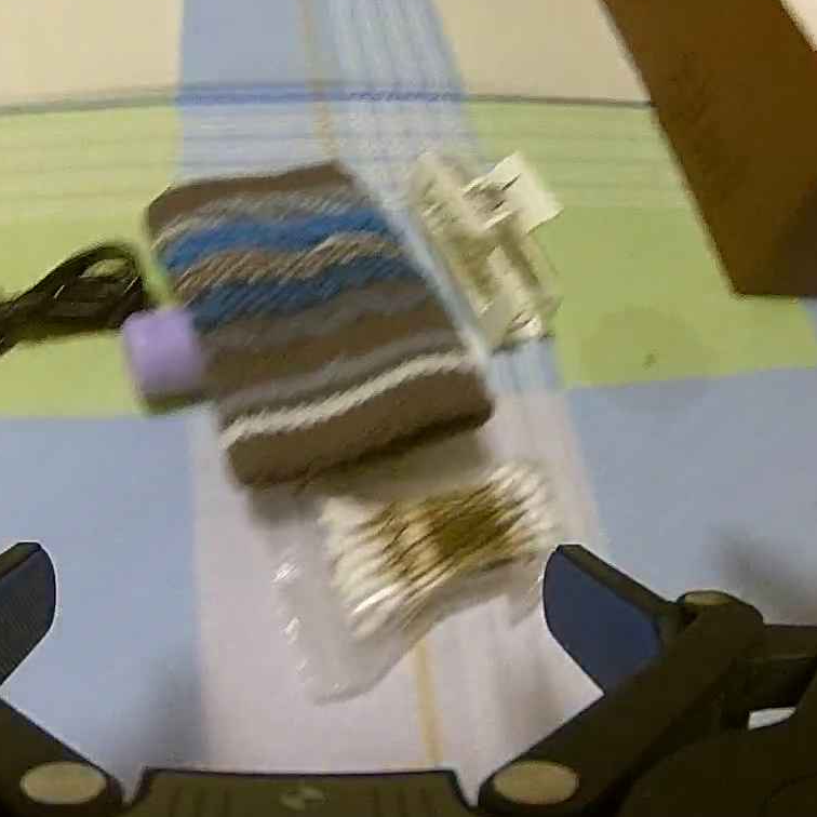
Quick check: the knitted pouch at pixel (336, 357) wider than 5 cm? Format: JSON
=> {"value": true}
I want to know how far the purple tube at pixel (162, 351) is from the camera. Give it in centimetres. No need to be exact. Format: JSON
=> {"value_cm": 27}
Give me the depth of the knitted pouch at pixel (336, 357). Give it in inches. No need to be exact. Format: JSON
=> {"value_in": 10}
